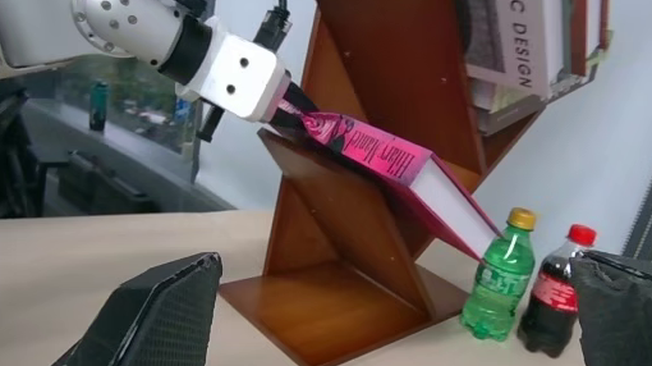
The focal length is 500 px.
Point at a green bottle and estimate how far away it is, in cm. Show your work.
Pixel: (505, 270)
Opposite edges: (479, 338), (527, 210)
Span in the image = sqrt((527 - 479)^2 + (338 - 210)^2) = 137 px
Physical span ≈ 15.9 cm
Depth = focal length * physical span / span in the image = 500 * 15.9 / 137 = 58.0 cm
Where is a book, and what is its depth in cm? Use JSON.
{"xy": [418, 177], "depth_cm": 37.5}
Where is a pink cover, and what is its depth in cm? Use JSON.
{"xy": [384, 152], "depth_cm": 39.8}
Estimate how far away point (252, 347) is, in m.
0.486
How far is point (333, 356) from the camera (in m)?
0.489
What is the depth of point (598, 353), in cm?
8.9
